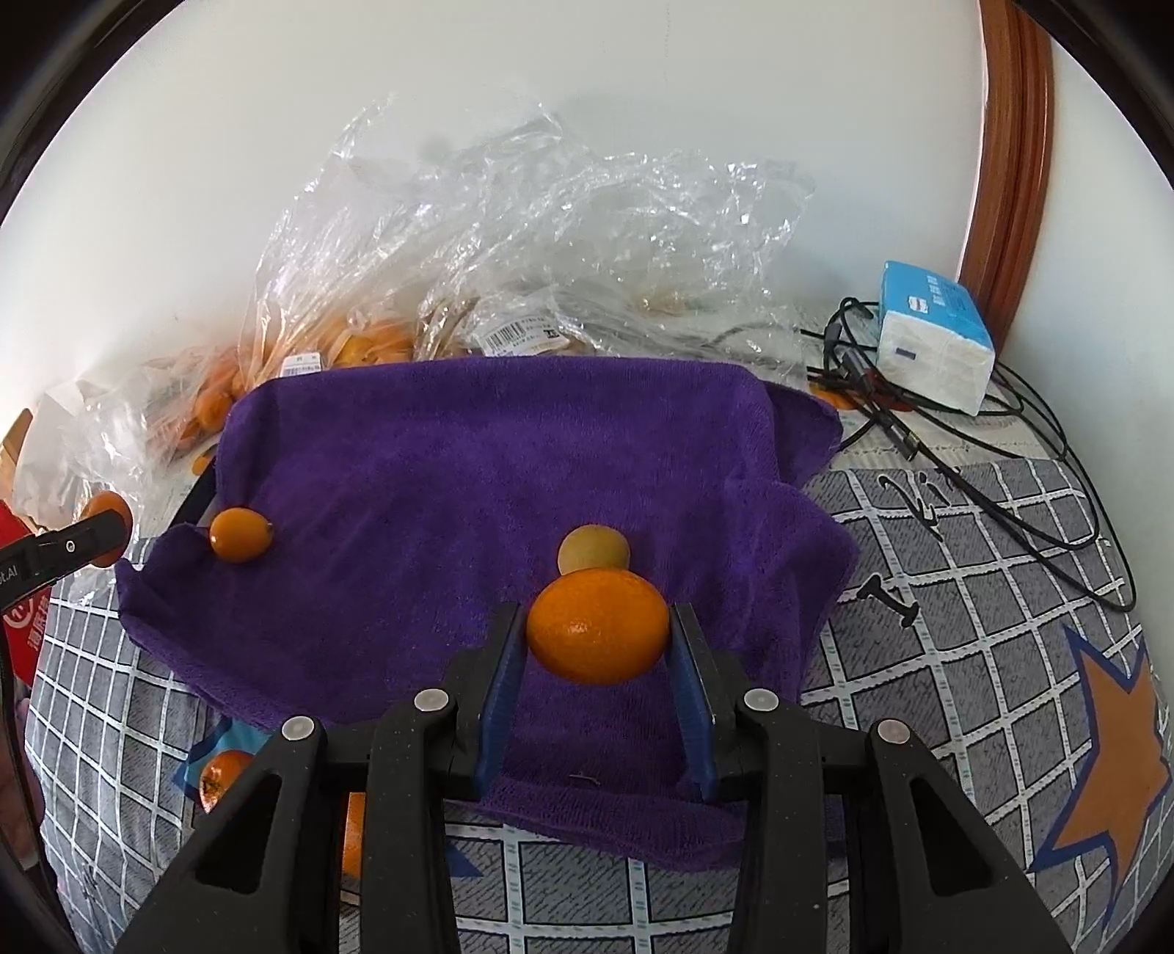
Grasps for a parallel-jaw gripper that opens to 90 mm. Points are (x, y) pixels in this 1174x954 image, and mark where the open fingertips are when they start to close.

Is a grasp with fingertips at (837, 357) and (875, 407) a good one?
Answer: Yes

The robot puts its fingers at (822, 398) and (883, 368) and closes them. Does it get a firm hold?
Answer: No

